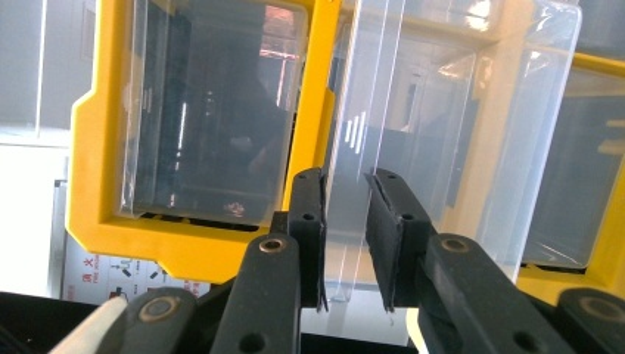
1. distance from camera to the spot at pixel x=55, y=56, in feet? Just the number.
5.1
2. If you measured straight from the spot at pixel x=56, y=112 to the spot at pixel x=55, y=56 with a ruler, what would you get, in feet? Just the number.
0.9
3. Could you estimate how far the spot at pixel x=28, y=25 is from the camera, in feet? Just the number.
5.2
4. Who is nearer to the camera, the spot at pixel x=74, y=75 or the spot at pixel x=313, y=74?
spot at pixel x=313, y=74
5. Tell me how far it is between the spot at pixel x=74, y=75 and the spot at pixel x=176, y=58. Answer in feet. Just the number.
6.0
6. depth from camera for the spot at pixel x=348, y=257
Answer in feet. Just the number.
0.3
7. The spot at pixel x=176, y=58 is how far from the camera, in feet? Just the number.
0.5
